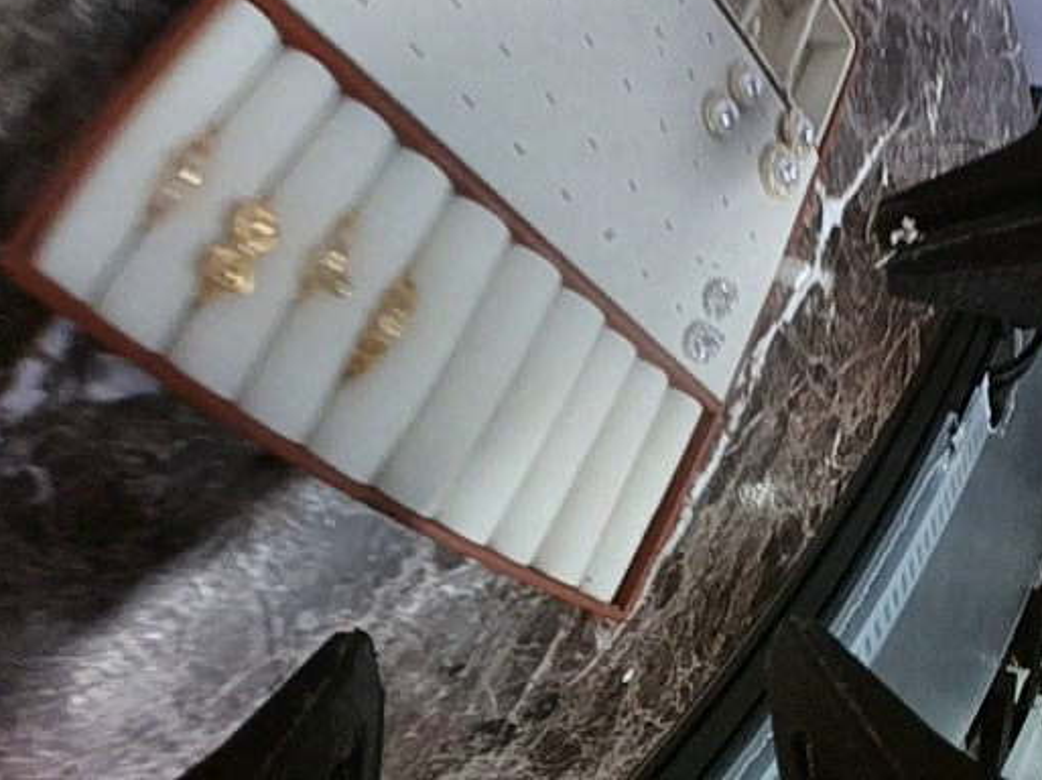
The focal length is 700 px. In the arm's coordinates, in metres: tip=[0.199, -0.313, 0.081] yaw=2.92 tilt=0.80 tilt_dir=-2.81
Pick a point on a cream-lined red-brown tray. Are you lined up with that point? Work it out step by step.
Cream-lined red-brown tray: pixel (460, 80)
Going straight down, the gripper lands at: (376, 537)
Gap right in the image ≈ 0.009 m
Gap up in the image ≈ 0.094 m
Image right, in the arm's axes = (cos(yaw), sin(yaw)) = (cos(2.92), sin(2.92)) = (-0.976, 0.220)
Image up, in the arm's axes = (-sin(yaw), cos(yaw)) = (-0.220, -0.976)
Move = gap right * image right + gap up * image up = 0.009 * (-0.976, 0.220) + 0.094 * (-0.220, -0.976) = (-0.029, -0.090) m
Goal = tip + move = (0.199, -0.313) + (-0.029, -0.090) = (0.170, -0.403) m
Length of the move = sqrt((-0.029)^2 + (-0.090)^2) = 0.095 m
Lined up (within 0.02 m)? 0.095 >= 0.02, so no
